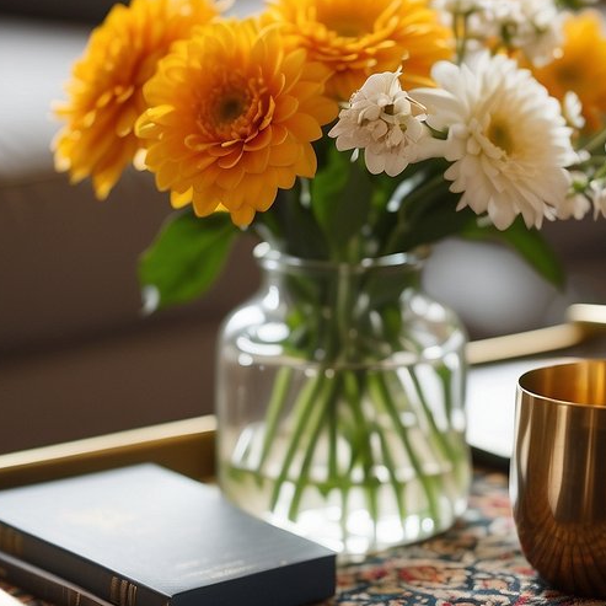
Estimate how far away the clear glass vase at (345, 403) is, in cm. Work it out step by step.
Edges: (347, 263), (347, 561)
Real size ≈ 16.3 cm
Size in pixels = 561 - 263 = 298 px
Focal length ≈ 1570 px
Depth = focal length · real size / size in pixels = 1570 · 16.3 / 298 = 85.9 cm
